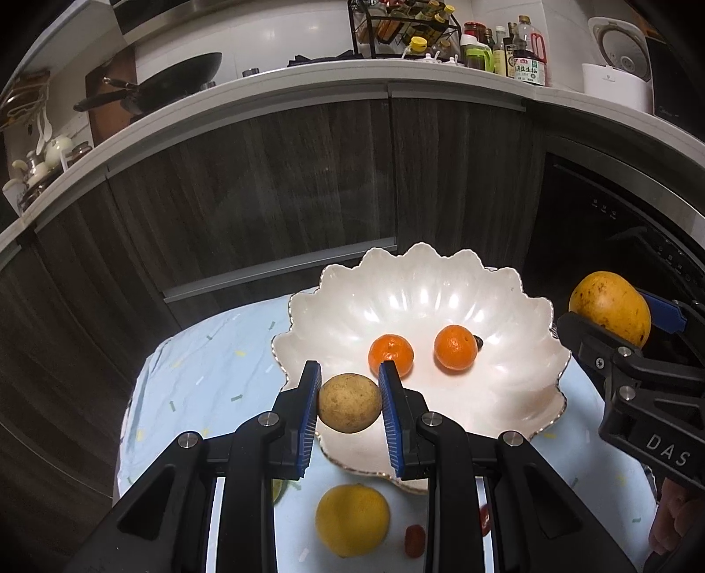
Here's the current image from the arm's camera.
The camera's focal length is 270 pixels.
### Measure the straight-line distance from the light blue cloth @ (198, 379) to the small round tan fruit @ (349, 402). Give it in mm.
276 millimeters.

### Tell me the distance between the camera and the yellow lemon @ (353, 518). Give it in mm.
140 millimeters.

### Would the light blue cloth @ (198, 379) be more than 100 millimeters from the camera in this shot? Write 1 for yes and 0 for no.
1

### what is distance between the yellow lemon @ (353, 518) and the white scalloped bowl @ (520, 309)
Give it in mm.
268 millimeters.

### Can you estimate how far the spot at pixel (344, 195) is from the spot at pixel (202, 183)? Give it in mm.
285 millimeters.

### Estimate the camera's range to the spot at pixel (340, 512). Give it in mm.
144 millimeters.

